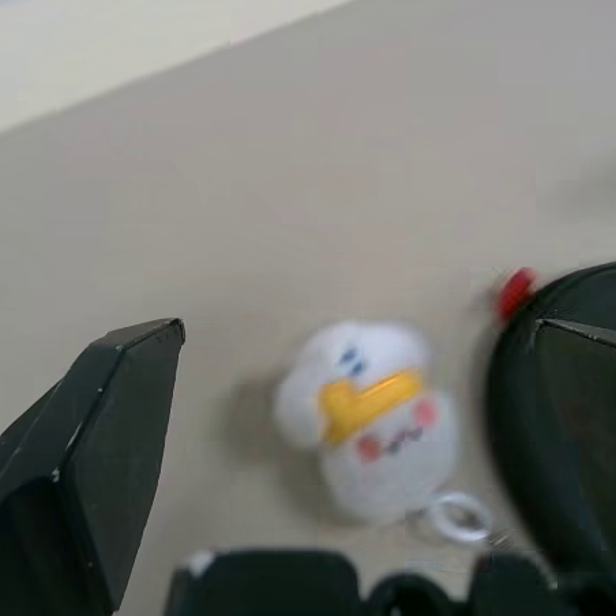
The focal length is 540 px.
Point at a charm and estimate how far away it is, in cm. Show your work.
Location: (371, 420)
Edge pixels: (323, 475), (454, 409)
Size in pixels = √((454 - 323)² + (475 - 409)²) = 147 px
Physical size ≈ 5.3 cm
Depth = focal length · physical size / size in pixels = 540 · 5.3 / 147 = 19.5 cm
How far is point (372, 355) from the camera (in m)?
0.20
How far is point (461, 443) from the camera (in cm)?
21.1
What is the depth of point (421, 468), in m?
0.19
